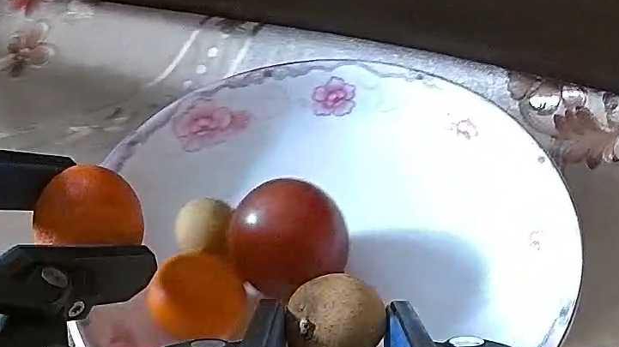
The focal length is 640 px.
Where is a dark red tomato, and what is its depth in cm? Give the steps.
Position in the image: (286, 236)
Edge pixels: (233, 263), (338, 208)
Span in pixels = √((338 − 233)² + (263 − 208)²) = 119 px
Actual span ≈ 4.0 cm
Depth = focal length × actual span ÷ span in pixels = 640 × 4.0 ÷ 119 = 21.5 cm
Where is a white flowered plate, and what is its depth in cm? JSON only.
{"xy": [463, 224], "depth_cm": 24.8}
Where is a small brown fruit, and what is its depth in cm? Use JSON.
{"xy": [334, 326], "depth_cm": 13.2}
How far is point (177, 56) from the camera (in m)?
0.33
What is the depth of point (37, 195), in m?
0.18
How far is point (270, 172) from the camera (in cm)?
27.5
